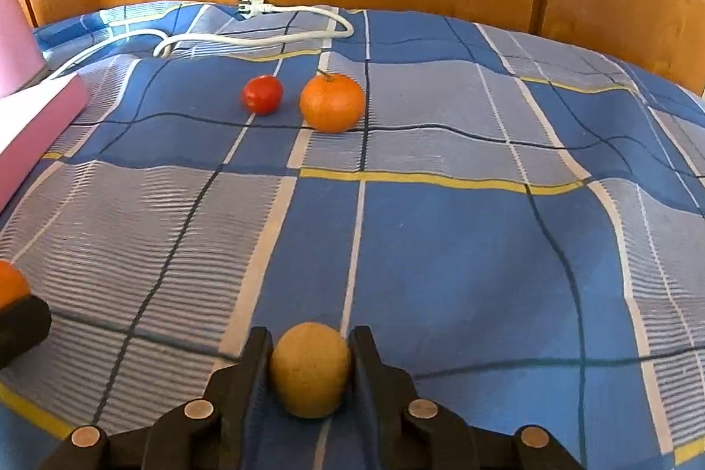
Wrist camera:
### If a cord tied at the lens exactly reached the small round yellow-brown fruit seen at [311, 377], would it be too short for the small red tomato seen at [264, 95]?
Yes

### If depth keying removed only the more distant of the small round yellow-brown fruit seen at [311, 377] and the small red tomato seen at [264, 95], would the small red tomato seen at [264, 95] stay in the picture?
No

